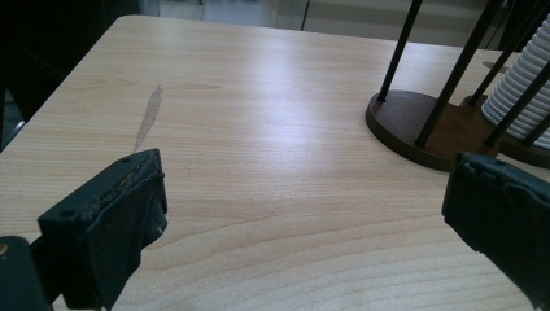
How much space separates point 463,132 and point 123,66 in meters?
0.306

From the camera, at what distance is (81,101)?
211mm

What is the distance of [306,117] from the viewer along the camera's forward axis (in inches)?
9.37

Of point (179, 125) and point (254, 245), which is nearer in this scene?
point (254, 245)

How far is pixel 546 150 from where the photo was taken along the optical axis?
0.228 m

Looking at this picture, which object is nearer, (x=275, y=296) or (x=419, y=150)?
(x=275, y=296)

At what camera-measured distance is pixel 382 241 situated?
15.2 cm

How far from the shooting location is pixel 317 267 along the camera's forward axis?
0.135 meters

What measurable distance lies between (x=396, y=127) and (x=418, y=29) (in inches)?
66.08

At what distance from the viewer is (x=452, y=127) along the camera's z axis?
0.235m

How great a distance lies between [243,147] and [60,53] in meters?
1.249

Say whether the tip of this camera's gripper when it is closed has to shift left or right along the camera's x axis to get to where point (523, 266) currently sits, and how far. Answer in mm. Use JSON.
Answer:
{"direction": "right", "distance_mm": 50}

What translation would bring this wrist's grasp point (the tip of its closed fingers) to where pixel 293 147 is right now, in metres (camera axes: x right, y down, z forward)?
(0.004, -0.014, 0.091)

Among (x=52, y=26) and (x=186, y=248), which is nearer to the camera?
(x=186, y=248)

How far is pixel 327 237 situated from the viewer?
0.149 metres

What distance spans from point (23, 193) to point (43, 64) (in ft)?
4.128

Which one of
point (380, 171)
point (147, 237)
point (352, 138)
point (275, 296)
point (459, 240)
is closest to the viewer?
point (147, 237)

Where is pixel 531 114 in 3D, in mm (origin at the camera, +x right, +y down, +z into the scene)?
(206, -33, 225)

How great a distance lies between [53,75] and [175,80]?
3.846ft

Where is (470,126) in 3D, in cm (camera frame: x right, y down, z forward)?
(16.9, -2.5, 24.2)

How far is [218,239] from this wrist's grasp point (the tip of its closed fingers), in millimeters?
57

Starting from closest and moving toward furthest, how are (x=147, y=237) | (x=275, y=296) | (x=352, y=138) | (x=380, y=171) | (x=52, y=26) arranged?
(x=147, y=237), (x=275, y=296), (x=380, y=171), (x=352, y=138), (x=52, y=26)

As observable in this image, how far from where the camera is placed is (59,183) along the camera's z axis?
0.498ft

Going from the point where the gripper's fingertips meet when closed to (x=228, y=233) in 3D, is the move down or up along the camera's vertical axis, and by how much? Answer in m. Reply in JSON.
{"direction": "down", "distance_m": 0.032}

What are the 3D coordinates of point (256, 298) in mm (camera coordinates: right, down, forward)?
(-8, 61, 120)

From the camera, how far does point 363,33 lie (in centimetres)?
155.0

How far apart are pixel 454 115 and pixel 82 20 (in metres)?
1.235
